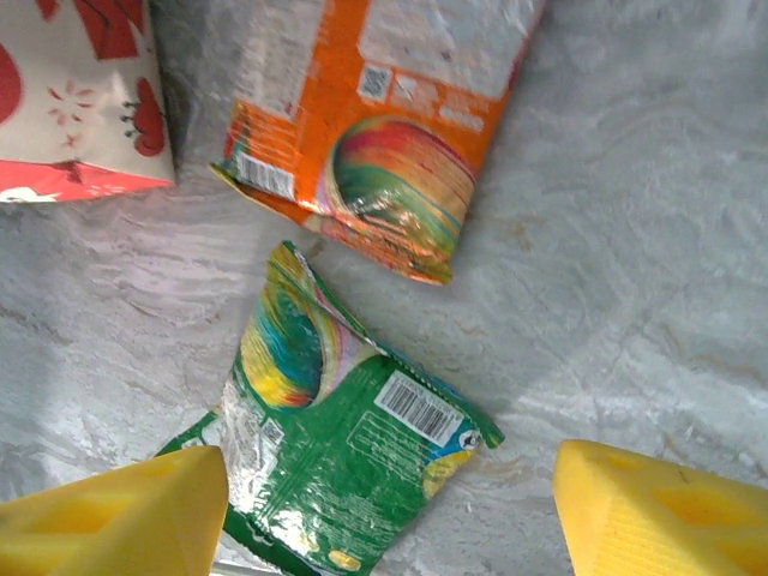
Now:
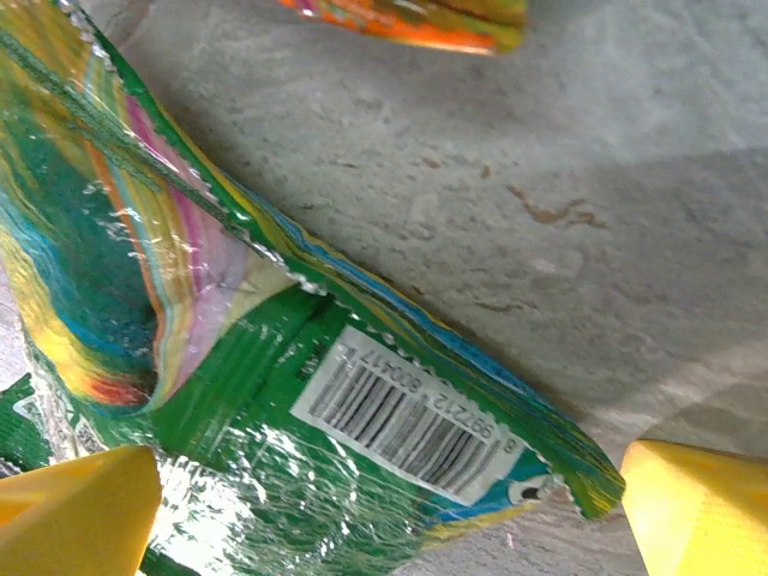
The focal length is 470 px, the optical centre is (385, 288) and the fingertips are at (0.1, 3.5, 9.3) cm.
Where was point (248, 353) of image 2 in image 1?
[358, 379]
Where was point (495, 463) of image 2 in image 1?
[452, 424]
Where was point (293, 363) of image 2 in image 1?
[374, 383]
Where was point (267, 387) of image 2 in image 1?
[364, 392]
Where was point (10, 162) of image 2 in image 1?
[274, 308]
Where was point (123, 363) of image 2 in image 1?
[306, 385]
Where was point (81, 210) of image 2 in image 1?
[300, 325]
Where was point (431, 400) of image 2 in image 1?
[427, 398]
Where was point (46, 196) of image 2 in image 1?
[287, 320]
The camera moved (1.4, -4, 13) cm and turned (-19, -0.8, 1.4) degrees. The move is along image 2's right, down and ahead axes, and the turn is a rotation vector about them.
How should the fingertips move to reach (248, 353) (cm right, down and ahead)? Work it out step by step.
Same point in image 1: (358, 379)
Lens distortion: small
With the camera's turn undone = (358, 379) rotated by (19, 0.8, -1.4) degrees = (365, 222)
Shift in y = 222 - 353 = -131 px
Pixels from centre = 222 - 288 = -66 px
Depth = (focal length * move down - pixels from centre * move ahead) / shift = (470 * (-4) - (-66) * 13) / (-131) = (-1880 - (-858)) / (-131) = -1022 / (-131) = 7.8 cm
Right of the camera = (x - centre x) * depth / focal length = (248 - 385) * 7.8 / 470 = -2.3 cm
Down from the camera = (y - centre y) * depth / focal length = (353 - 288) * 7.8 / 470 = 1.1 cm
From the fingertips = (right, down, depth) - fingertips = (-2.3, 1.1, 7.8) - (0.1, 3.5, 9.3) = (-2.4, -2.4, -1.5) cm
Is that point where the fingertips would close? no
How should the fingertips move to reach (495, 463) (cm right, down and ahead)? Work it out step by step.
Same point in image 1: (452, 424)
Lens distortion: small
With the camera's turn undone = (452, 424) rotated by (19, 0.8, -1.4) degrees = (457, 263)
Shift in y = 263 - 463 = -200 px
Pixels from centre = 263 - 288 = -25 px
Depth = (focal length * move down - pixels from centre * move ahead) / shift = (470 * (-4) - (-25) * 13) / (-200) = (-1880 - (-325)) / (-200) = -1555 / (-200) = 7.8 cm
Right of the camera = (x - centre x) * depth / focal length = (495 - 385) * 7.8 / 470 = 1.8 cm
Down from the camera = (y - centre y) * depth / focal length = (463 - 288) * 7.8 / 470 = 2.9 cm
From the fingertips = (right, down, depth) - fingertips = (1.8, 2.9, 7.8) - (0.1, 3.5, 9.3) = (1.7, -0.6, -1.5) cm
Is that point where the fingertips would close? maybe
